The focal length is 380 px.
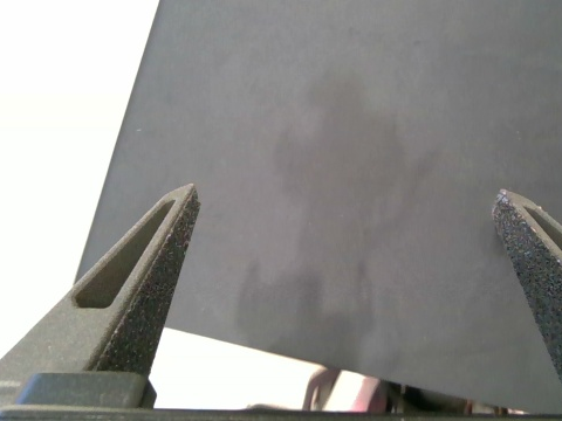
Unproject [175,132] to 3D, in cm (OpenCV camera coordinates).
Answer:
(-10.9, -8.1, 40.6)

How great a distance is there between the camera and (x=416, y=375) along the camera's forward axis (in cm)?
35.8

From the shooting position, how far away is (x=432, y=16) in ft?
1.33

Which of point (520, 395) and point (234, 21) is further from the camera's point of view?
point (234, 21)

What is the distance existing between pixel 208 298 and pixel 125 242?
29.6 centimetres

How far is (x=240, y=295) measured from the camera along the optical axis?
38.0 centimetres

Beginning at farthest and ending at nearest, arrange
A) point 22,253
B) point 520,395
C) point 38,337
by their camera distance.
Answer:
point 22,253
point 520,395
point 38,337

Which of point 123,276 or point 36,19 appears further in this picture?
point 36,19

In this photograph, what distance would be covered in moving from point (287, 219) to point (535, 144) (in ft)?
0.90

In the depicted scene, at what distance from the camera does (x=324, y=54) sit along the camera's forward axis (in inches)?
16.02

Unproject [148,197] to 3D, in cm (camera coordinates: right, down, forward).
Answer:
(-13.4, -1.4, 39.9)

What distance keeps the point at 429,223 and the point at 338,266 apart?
0.334 ft

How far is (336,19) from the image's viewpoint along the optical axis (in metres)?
0.41

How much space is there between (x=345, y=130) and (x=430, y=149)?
0.09 m

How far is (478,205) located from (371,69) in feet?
0.60

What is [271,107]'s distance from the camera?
15.85 inches

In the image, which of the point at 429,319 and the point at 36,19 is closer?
the point at 429,319

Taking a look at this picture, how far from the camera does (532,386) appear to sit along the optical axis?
1.140ft

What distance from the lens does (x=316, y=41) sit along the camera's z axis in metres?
0.41

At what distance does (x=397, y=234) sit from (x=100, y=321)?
1.105 ft

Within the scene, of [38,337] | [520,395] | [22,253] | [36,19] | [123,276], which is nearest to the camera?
[38,337]

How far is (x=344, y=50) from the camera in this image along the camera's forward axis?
40.6cm

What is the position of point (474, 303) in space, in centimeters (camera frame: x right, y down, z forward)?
(19.3, 9.3, 36.2)
